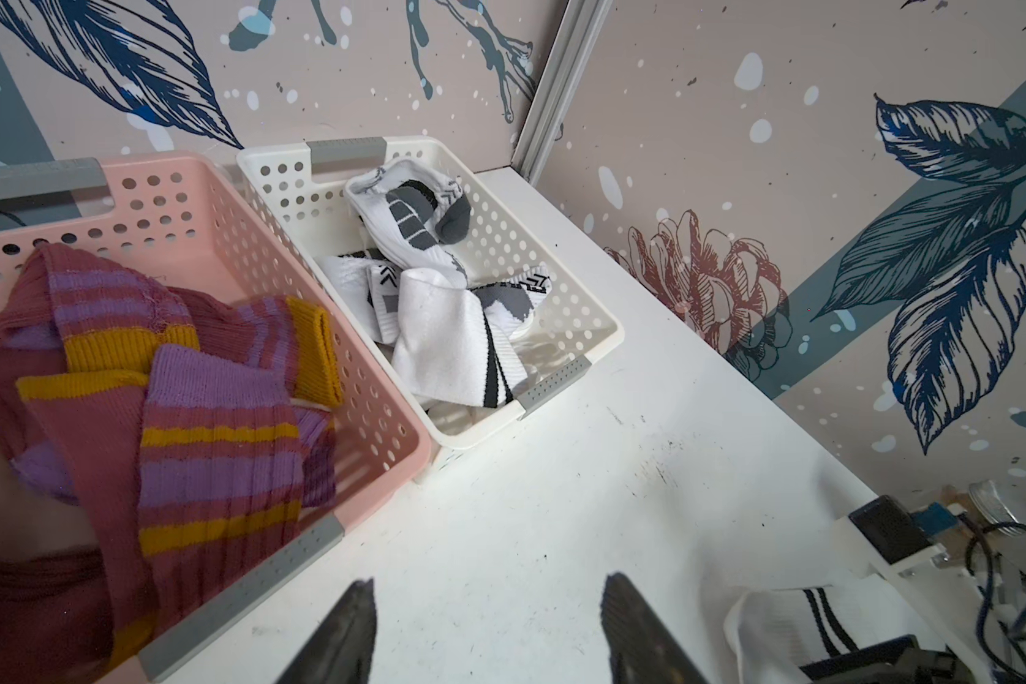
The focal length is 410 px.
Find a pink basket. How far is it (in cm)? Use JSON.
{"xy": [182, 231], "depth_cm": 33.9}
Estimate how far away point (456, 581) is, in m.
0.277
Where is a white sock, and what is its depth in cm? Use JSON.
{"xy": [456, 360], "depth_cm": 27.3}
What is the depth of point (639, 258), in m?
0.643
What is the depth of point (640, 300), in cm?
55.2
